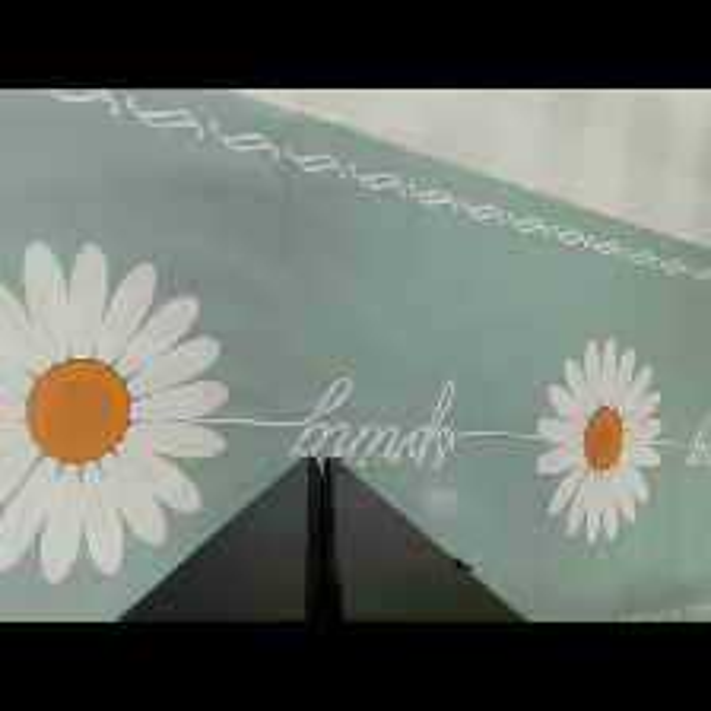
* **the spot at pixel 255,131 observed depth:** 31.6 cm
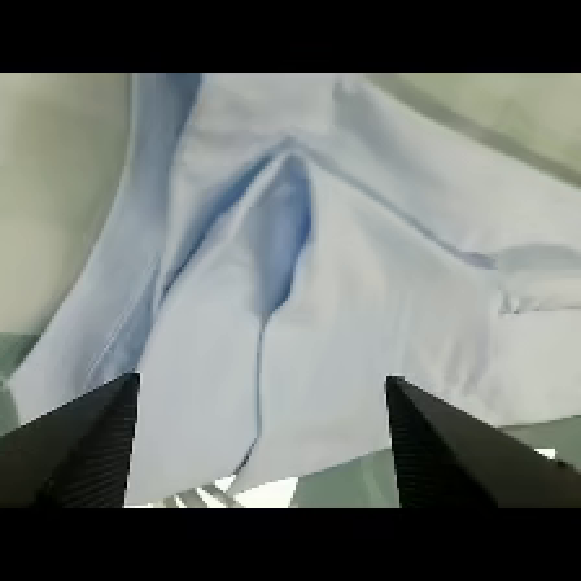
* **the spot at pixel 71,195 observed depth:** 22.5 cm
